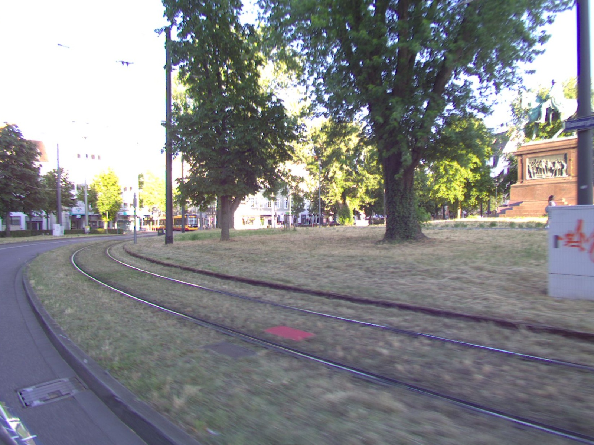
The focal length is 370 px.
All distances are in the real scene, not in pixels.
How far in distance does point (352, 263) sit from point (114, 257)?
39.0ft

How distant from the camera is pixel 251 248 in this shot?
1425 cm

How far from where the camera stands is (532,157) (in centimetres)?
2971

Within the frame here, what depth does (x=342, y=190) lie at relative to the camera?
62.8 m

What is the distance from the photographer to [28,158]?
39173mm

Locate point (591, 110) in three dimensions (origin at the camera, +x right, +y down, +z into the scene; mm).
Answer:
(5715, -2117, 7243)

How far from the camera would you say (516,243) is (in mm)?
11863

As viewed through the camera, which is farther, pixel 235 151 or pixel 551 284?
pixel 235 151

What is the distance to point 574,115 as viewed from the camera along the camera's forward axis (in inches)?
285

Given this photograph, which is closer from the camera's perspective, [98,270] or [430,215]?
[98,270]

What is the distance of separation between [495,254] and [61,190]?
49.7 metres

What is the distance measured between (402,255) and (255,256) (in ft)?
14.8

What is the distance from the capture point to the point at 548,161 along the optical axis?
1135 inches

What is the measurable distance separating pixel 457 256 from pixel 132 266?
402 inches

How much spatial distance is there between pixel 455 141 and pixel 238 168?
31.3 ft

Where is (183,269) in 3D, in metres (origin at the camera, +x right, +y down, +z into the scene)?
(-3.32, 1.33, 10.85)

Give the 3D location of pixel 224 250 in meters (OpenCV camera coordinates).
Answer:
(-2.82, 1.04, 14.28)

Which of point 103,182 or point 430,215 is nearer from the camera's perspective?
point 430,215

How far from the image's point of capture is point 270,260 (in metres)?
10.5

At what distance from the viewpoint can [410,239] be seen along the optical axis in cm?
1349

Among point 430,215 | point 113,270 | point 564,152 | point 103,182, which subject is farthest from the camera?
point 103,182

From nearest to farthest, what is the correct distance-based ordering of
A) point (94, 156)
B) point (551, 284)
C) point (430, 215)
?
1. point (551, 284)
2. point (430, 215)
3. point (94, 156)

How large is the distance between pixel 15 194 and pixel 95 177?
2209cm
